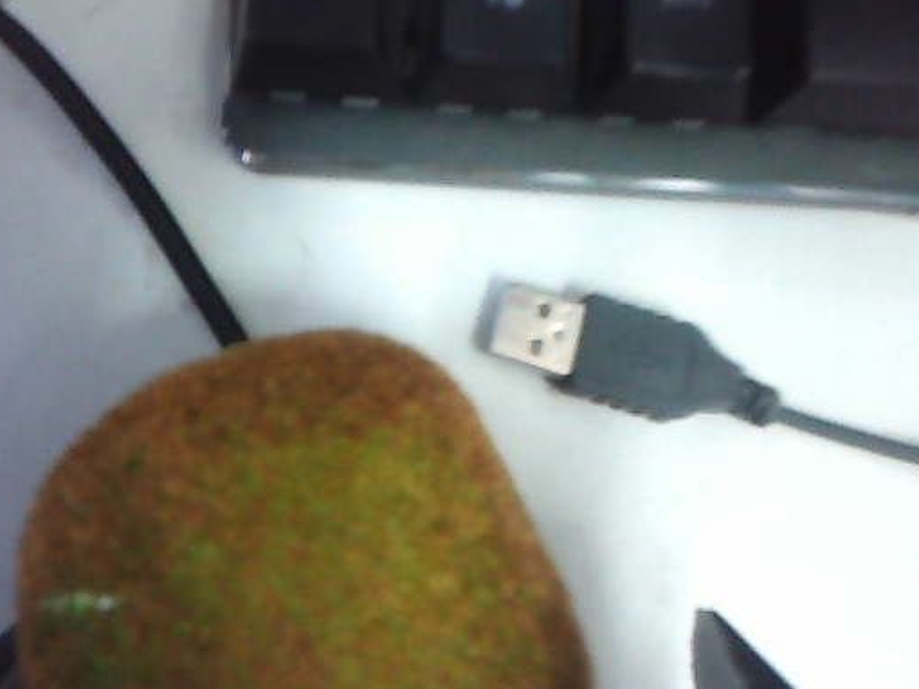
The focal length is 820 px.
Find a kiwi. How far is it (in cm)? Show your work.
Location: (298, 534)
Endpoints: (26, 526), (532, 526)
Size in pixels = 532 − 26 = 506 px
Real size ≈ 5.1 cm
Depth = focal length × real size ÷ size in pixels = 820 × 5.1 ÷ 506 = 8.3 cm
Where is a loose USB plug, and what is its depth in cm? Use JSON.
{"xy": [584, 347], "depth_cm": 12.3}
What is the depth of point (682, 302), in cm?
13.2
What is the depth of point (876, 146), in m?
0.12
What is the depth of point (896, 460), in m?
0.13
